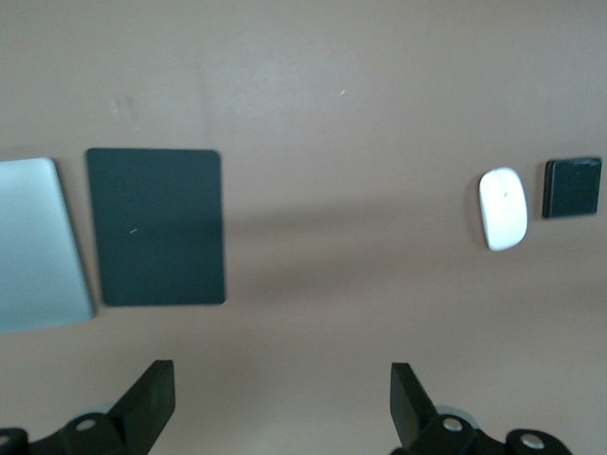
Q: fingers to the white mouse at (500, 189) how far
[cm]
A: 44.4
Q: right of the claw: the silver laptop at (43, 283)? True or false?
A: False
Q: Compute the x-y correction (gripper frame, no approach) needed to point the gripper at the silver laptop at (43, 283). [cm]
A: 32.2 to the left, 3.0 down
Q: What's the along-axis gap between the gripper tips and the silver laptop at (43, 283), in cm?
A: 29.3
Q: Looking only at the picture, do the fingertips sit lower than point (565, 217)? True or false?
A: True
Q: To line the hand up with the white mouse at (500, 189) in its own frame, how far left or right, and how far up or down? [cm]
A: 27.2 to the right, 9.0 up
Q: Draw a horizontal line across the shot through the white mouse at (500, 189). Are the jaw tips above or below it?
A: Below
